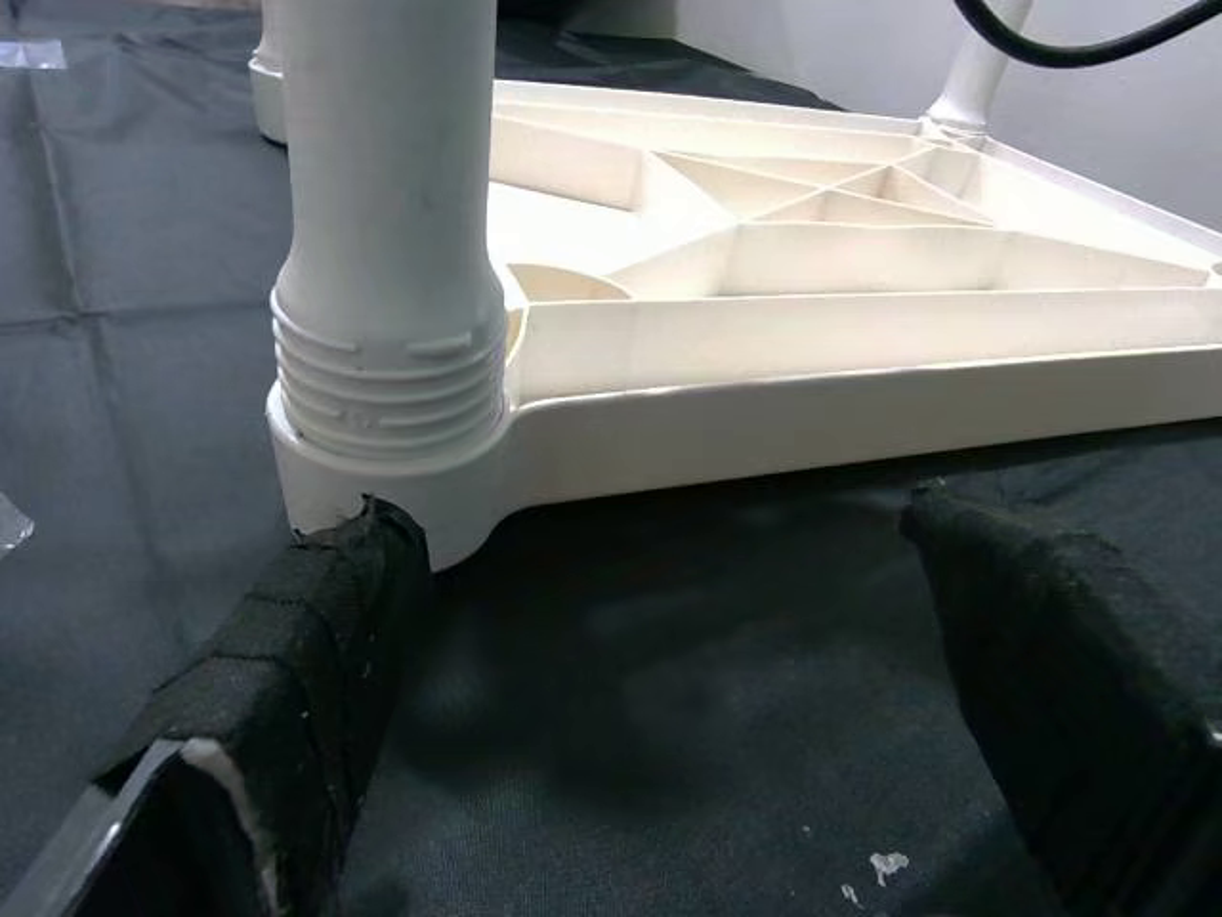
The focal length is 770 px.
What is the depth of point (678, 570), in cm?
20.6
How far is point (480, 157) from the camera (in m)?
0.131
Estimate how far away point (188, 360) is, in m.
0.265
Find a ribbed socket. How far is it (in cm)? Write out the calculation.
Pixel: (392, 362)
Opposite edges: (279, 372), (500, 389)
Apparent span = sqrt((500 - 279)^2 + (389 - 372)^2) = 222 px
Actual span ≈ 4.2 cm
Depth = focal length * actual span / apparent span = 770 * 4.2 / 222 = 14.6 cm
